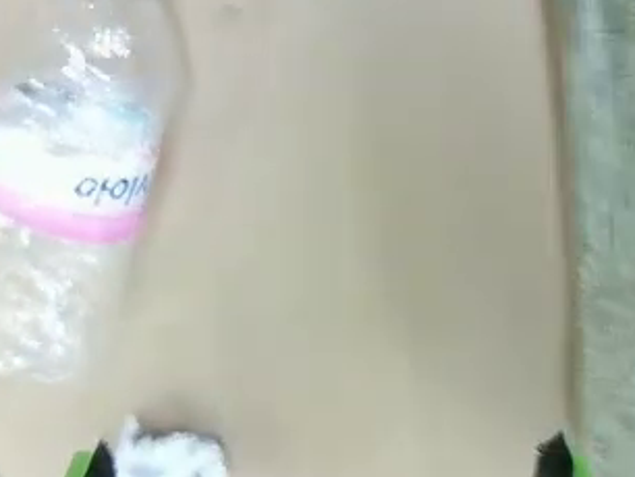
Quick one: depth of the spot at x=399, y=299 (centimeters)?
28
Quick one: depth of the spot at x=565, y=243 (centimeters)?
26
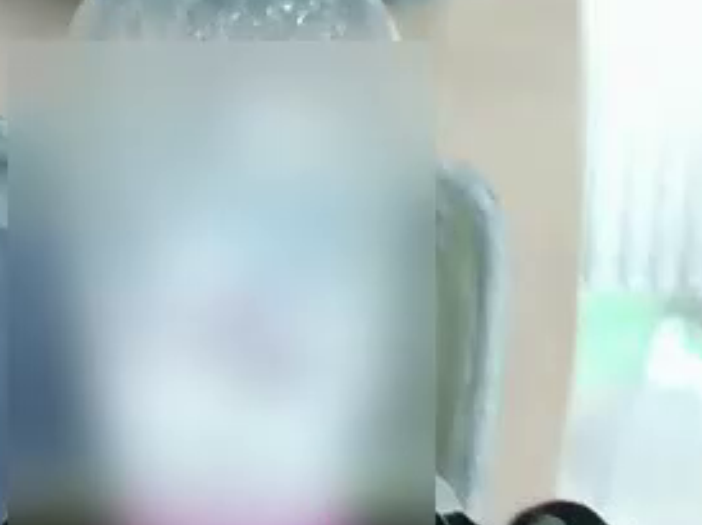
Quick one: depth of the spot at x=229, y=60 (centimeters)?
9
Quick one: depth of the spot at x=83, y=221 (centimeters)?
10
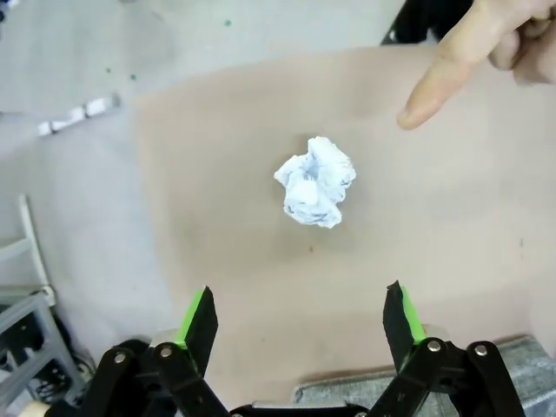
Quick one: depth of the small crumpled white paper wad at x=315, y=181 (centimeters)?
20
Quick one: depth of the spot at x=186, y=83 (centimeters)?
22
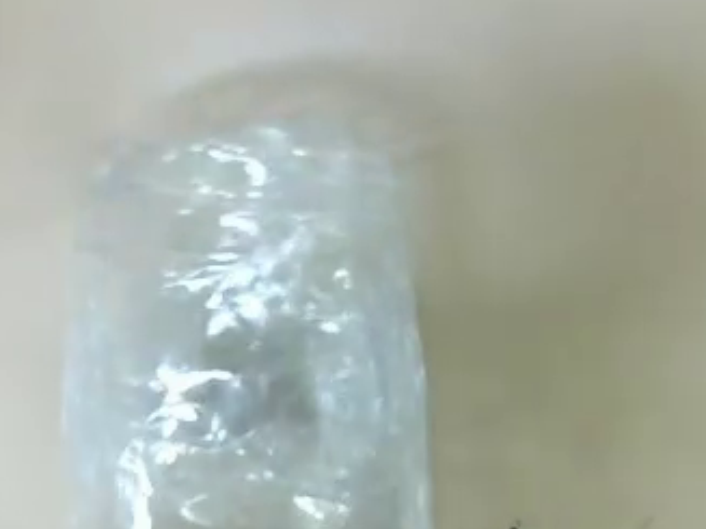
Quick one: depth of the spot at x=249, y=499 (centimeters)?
20
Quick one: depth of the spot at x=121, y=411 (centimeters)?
20
